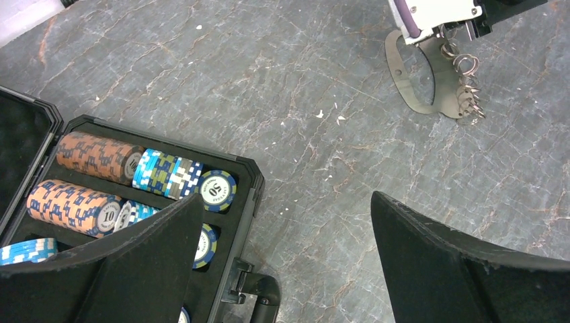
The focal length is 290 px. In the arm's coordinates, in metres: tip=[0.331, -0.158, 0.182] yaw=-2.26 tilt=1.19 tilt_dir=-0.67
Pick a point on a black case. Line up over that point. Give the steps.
Black case: at (32, 121)
Spot straight below the gripper: (295, 228)
Offset right in the picture ≈ -0.267 m
Offset up in the picture ≈ 0.105 m
Picture right, in the arm's axes = (cos(yaw), sin(yaw)) = (cos(-2.26), sin(-2.26)) = (-0.636, -0.772)
Picture up, in the arm's axes = (-sin(yaw), cos(yaw)) = (0.772, -0.636)
Move = offset right × picture right + offset up × picture up = -0.267 × (-0.636, -0.772) + 0.105 × (0.772, -0.636) = (0.251, 0.139) m
New position = tip + move = (0.331, -0.158) + (0.251, 0.139) = (0.582, -0.019) m
Distance to move = √(0.251² + 0.139²) = 0.287 m
Lined up before the move (within 0.02 m)? 0.287 ≥ 0.02, so no
